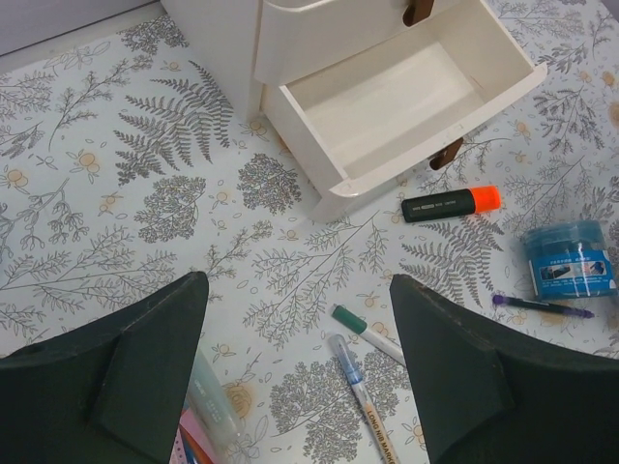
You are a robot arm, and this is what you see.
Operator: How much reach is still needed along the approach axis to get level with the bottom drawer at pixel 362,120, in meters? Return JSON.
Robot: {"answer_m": 0.264}
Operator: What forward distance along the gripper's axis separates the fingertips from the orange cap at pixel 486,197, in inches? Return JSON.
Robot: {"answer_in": 7.8}
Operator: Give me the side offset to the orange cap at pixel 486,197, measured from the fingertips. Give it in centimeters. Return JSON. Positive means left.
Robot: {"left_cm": -19.0}
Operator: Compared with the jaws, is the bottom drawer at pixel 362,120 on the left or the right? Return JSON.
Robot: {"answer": "right"}
